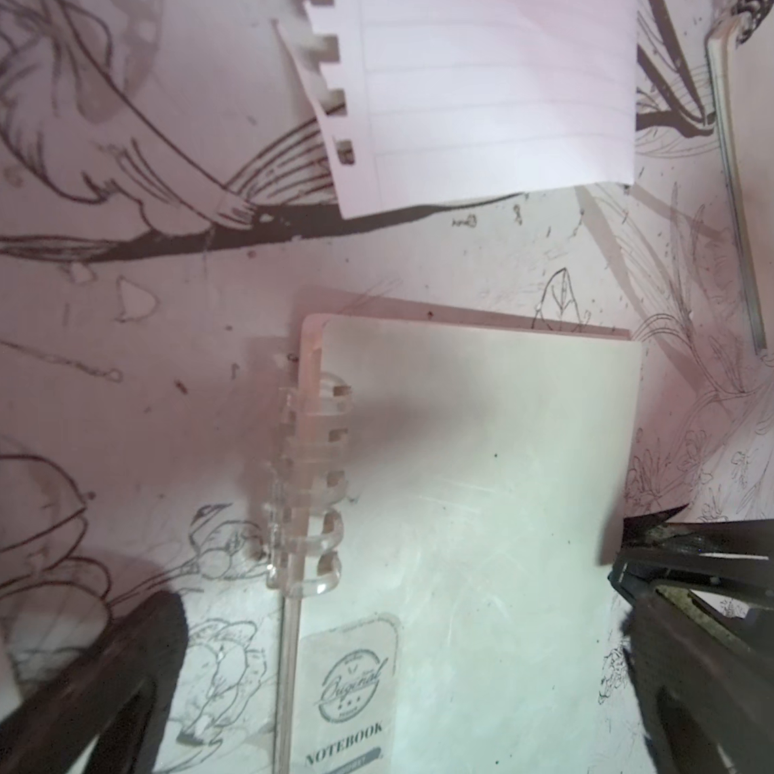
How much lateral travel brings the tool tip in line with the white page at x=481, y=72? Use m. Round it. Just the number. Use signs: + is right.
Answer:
0.02
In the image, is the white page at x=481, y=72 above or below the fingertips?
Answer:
above
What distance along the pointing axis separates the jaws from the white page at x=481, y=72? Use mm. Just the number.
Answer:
79
